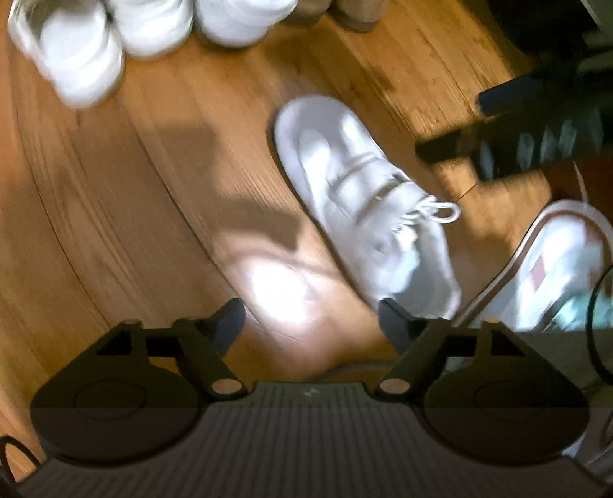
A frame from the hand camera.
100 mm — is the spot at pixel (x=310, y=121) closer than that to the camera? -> No
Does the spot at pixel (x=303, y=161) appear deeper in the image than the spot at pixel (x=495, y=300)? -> No
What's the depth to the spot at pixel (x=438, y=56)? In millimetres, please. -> 314
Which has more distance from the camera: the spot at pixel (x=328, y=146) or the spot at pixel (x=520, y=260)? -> spot at pixel (x=520, y=260)
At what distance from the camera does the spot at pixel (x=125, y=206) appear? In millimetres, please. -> 220
